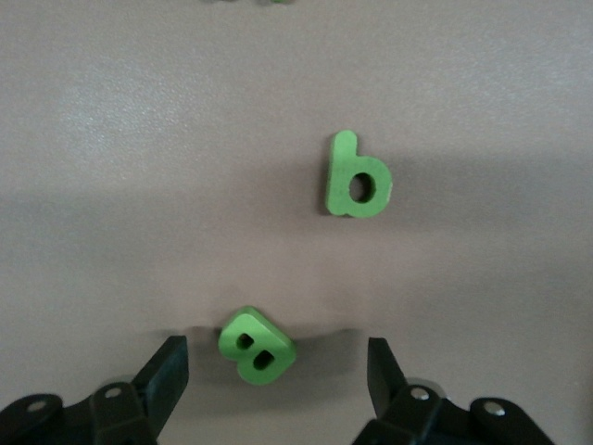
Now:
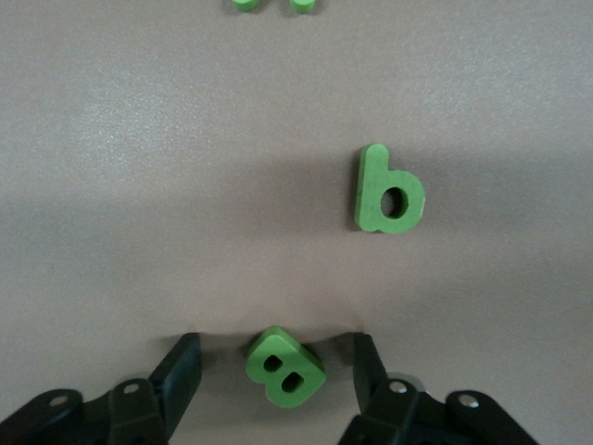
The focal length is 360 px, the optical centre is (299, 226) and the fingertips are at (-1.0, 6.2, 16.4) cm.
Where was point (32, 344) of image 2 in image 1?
[22, 334]
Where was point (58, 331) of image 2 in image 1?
[48, 324]
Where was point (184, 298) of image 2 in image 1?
[170, 292]
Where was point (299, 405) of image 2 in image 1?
[270, 382]
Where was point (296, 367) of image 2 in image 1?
[267, 345]
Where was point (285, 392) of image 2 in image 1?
[257, 370]
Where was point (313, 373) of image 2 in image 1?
[284, 351]
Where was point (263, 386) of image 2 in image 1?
[235, 363]
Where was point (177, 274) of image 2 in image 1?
[163, 268]
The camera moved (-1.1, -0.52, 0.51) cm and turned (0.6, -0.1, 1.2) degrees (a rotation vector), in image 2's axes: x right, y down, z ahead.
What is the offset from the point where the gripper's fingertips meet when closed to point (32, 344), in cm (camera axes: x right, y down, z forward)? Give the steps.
In image 1: (22, 334)
Lens distortion: small
With the camera's turn undone = (22, 334) rotated by (-0.6, 0.1, -1.2) degrees = (24, 344)
Parallax in x = 24 − 32 = -8 px, too small to triangulate
Depth ≈ 15.0 cm
Right of the camera = (x − centre x) × depth ÷ focal length = (32 − 299) × 15.0 ÷ 360 = -11.1 cm
Down from the camera = (y − centre y) × depth ÷ focal length = (344 − 226) × 15.0 ÷ 360 = 4.9 cm
Offset = (right, down, depth) − fingertips = (-11.1, 4.9, 15.0) − (-1.0, 6.2, 16.4) = (-10.1, -1.3, -1.4) cm
Between the fingers? no
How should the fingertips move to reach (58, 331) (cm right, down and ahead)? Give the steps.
In image 1: (48, 324)
Lens distortion: small
With the camera's turn undone = (48, 324) rotated by (-0.6, 0.1, -1.2) degrees = (50, 333)
Parallax in x = 50 − 58 = -8 px, too small to triangulate
Depth ≈ 14.9 cm
Right of the camera = (x − centre x) × depth ÷ focal length = (58 − 299) × 14.9 ÷ 360 = -10.0 cm
Down from the camera = (y − centre y) × depth ÷ focal length = (331 − 226) × 14.9 ÷ 360 = 4.3 cm
Offset = (right, down, depth) − fingertips = (-10.0, 4.3, 14.9) − (-1.0, 6.2, 16.4) = (-9.0, -1.9, -1.5) cm
Between the fingers? no
